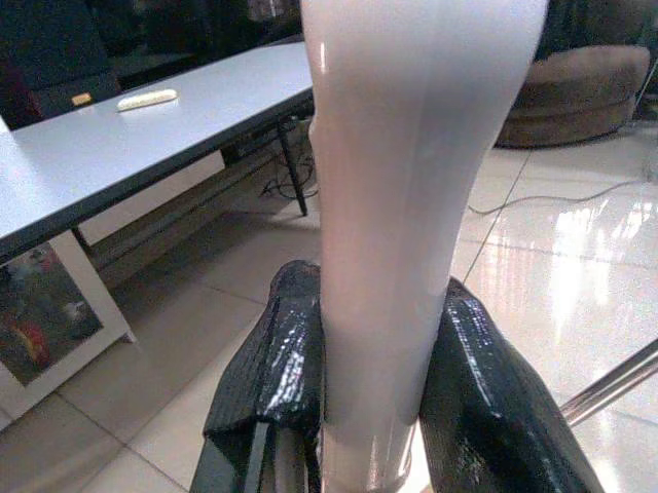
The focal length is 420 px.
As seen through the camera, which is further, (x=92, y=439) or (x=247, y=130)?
(x=92, y=439)

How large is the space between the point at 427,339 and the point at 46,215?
1.612 ft

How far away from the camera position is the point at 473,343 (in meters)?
0.068

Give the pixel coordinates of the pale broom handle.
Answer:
(411, 205)

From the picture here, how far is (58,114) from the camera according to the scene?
106.9 centimetres

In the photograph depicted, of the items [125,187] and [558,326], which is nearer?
[125,187]

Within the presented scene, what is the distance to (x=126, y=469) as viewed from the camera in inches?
35.35

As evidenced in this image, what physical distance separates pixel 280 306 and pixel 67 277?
1.255 metres

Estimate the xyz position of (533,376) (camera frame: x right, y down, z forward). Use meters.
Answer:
(0.031, 0.020, 0.065)

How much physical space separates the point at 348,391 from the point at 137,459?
3.423 ft

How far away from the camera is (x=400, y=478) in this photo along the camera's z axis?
97 millimetres

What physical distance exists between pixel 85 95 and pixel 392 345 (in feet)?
4.330

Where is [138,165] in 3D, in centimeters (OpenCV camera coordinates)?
(-24.5, -10.2, 52.9)

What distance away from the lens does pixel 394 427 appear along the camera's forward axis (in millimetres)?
81

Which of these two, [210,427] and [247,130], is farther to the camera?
[247,130]

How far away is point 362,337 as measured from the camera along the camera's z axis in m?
0.066

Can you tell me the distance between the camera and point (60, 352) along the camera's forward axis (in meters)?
1.125

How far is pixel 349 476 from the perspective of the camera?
0.090 meters
